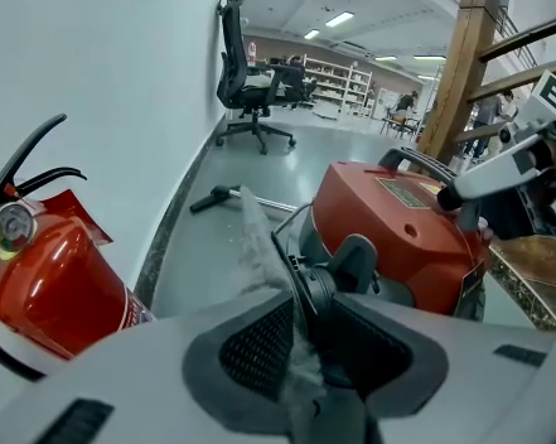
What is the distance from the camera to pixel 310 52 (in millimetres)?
4211

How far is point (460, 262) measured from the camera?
0.378 feet

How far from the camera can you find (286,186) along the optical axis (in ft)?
3.417

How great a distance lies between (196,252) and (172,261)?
0.270 feet

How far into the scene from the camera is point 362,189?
16.0cm

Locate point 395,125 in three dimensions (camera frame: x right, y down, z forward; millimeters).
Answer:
(2968, -2479, 3903)

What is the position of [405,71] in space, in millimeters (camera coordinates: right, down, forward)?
(3635, -4464, 3783)

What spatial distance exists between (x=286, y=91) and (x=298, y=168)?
580mm

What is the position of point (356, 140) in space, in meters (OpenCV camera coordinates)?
(1.000, -1.061, 2.182)

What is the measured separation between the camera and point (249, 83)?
1.088m

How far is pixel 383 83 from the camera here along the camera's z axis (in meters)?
4.037

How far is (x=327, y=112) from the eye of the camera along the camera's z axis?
446.5 centimetres

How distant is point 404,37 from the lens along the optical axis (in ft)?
8.926

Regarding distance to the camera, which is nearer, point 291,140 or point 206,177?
point 206,177

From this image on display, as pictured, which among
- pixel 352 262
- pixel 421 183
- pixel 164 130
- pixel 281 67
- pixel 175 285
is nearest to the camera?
pixel 352 262

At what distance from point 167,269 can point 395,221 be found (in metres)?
0.638

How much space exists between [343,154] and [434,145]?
3.208 feet

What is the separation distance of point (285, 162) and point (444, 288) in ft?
4.209

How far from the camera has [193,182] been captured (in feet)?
3.162

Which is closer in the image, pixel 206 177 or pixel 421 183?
pixel 421 183

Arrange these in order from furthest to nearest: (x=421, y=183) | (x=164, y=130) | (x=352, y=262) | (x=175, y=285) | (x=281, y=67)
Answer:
1. (x=281, y=67)
2. (x=164, y=130)
3. (x=175, y=285)
4. (x=421, y=183)
5. (x=352, y=262)

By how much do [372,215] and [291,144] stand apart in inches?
62.93

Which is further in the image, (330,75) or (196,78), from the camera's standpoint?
(330,75)
